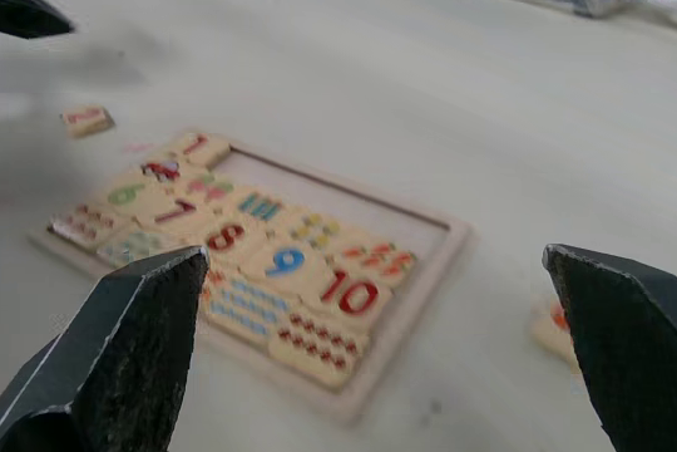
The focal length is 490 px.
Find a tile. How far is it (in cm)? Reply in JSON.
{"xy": [325, 352], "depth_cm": 19.6}
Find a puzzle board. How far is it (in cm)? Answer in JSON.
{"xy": [327, 268], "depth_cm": 23.1}
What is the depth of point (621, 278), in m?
0.075
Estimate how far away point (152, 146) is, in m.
0.324
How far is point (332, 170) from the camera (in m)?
0.296
